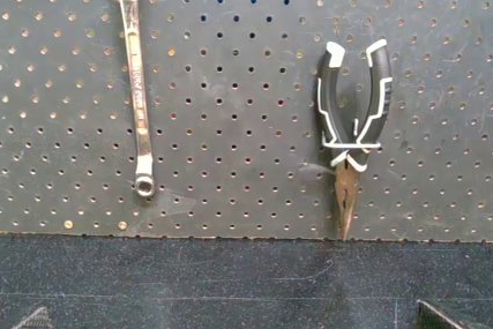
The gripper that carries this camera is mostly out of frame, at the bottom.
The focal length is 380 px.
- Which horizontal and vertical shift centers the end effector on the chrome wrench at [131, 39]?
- 8.7 centimetres to the left and 4.9 centimetres up to line up with the chrome wrench at [131, 39].
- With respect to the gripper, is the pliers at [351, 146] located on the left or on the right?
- From what I can see, right.
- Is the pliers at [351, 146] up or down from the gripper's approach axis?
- In the end effector's frame, pointing straight at the pliers at [351, 146] requires the gripper to move down.
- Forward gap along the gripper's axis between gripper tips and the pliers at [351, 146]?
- 21.2 centimetres from the fingertips.
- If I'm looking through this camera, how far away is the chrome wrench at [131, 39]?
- Approximately 28.8 centimetres.
